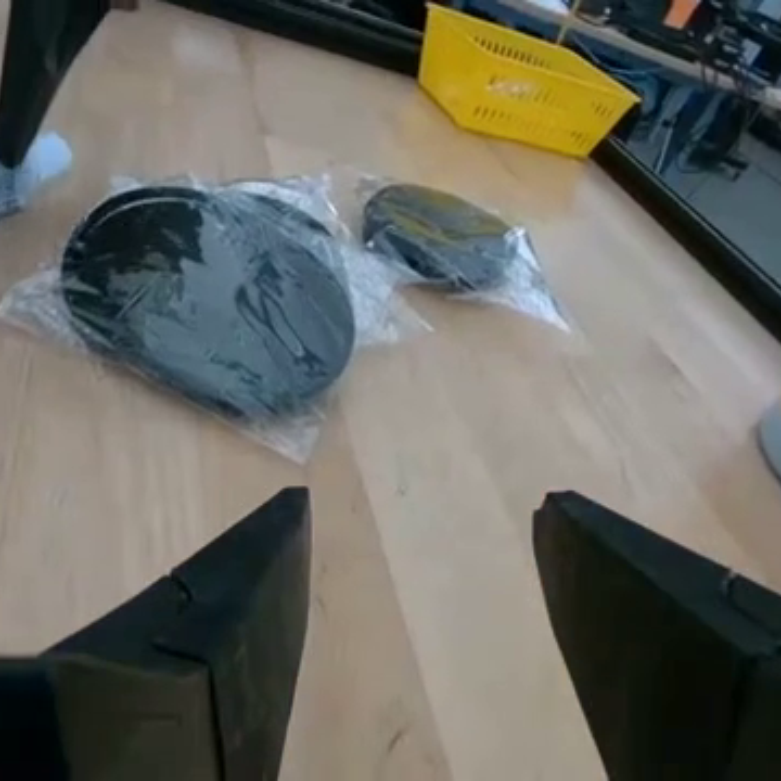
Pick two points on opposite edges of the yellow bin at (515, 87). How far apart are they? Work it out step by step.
True size ≈ 16.0 cm
Opposite edges: (421, 56), (614, 121)
Size in pixels = √((614 - 421)² + (121 - 56)²) = 204 px
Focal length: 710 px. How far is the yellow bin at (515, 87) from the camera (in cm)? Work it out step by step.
Depth = focal length · true size / size in pixels = 710 · 16.0 / 204 = 55.7 cm
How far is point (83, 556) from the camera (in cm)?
16.2
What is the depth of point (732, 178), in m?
3.564
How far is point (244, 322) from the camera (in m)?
0.226
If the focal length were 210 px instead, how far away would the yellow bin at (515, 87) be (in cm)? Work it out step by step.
Depth = focal length · true size / size in pixels = 210 · 16.0 / 204 = 16.5 cm
